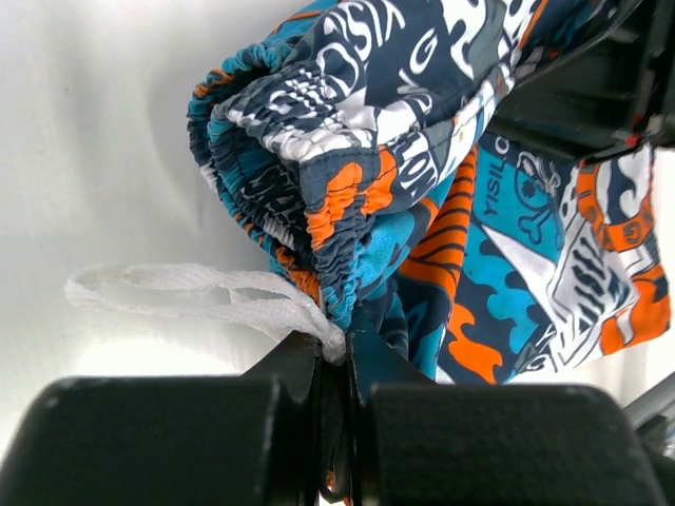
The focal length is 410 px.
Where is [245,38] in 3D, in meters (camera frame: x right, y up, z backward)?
(-0.042, 0.096, -0.182)

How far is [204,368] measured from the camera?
18.6cm

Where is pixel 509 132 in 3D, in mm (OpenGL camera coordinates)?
(107, 75, -255)

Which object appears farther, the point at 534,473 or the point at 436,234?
the point at 436,234

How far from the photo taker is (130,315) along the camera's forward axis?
0.546ft

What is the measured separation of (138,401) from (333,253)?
0.088 meters

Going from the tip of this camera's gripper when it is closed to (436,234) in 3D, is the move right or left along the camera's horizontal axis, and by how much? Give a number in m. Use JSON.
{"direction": "right", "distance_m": 0.050}

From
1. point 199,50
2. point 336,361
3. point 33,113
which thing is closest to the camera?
point 336,361

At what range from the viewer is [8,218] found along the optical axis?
0.466 feet

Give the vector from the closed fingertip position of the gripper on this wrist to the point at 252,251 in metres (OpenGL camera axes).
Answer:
(-0.039, 0.018, -0.045)

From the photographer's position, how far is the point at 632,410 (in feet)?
1.621

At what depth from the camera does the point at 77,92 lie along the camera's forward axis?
0.150 meters

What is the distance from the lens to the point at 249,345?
19.8 cm

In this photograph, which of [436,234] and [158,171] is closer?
[158,171]

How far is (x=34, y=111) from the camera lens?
14.3cm

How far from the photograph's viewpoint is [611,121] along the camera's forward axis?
23.6cm

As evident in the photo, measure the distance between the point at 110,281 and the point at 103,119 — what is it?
63 millimetres

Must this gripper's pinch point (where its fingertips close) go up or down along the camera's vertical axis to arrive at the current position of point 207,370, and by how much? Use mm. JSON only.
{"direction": "down", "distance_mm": 37}

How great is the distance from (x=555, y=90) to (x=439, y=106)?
13.5cm

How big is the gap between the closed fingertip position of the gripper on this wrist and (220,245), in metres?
0.066

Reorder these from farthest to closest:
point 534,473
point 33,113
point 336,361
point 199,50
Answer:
point 199,50, point 33,113, point 336,361, point 534,473

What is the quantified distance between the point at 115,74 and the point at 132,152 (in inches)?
1.16

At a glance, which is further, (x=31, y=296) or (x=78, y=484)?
(x=31, y=296)

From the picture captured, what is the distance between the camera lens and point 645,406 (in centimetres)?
51.7

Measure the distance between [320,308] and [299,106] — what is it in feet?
0.187

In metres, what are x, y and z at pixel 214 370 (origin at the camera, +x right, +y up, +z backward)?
(-0.058, -0.055, -0.190)
